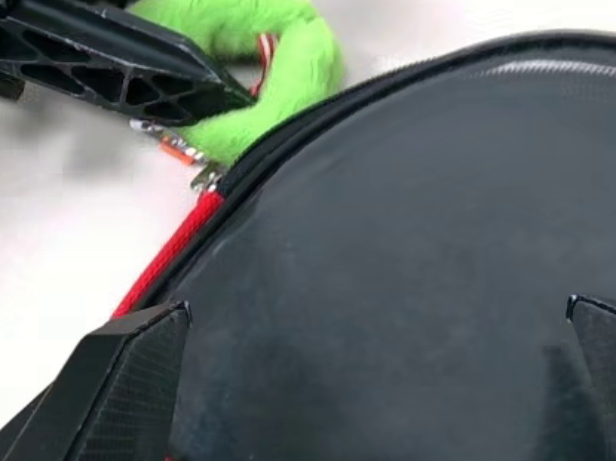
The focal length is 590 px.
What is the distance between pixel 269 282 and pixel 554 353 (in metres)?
0.061

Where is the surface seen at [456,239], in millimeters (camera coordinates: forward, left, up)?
(133, -34, -2)

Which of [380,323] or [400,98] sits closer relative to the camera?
[380,323]

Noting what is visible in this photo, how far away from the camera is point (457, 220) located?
137 millimetres

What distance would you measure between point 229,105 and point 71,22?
47 mm

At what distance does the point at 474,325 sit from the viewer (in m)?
0.120

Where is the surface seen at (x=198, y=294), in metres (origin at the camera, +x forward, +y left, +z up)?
(0.130, 0.024, -0.014)

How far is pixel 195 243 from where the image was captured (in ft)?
0.450

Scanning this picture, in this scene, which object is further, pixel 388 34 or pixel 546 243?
pixel 388 34

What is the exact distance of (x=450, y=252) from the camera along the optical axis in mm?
131

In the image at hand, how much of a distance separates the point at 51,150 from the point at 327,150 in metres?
0.103

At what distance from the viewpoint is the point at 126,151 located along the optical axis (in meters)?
0.192

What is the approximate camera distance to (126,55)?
16.0 centimetres

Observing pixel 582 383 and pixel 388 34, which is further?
pixel 388 34

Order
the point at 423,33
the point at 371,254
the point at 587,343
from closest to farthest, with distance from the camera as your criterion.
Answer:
the point at 587,343, the point at 371,254, the point at 423,33

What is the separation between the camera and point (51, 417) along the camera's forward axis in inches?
2.55

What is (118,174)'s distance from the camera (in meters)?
0.187

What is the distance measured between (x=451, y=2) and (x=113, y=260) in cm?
15.2

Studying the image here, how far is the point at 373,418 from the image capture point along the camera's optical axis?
110 mm

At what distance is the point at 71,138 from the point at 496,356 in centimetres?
15.5

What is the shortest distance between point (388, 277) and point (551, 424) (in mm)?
44

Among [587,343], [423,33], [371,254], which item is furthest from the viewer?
[423,33]

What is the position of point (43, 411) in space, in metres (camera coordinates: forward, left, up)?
(0.066, 0.030, -0.021)
